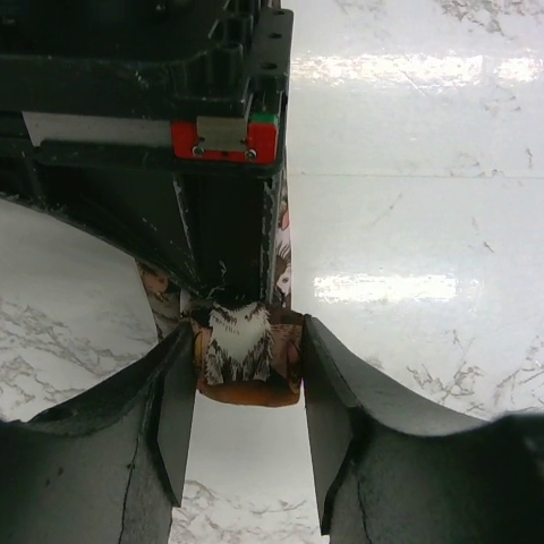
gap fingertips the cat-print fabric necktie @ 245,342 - 11 mm
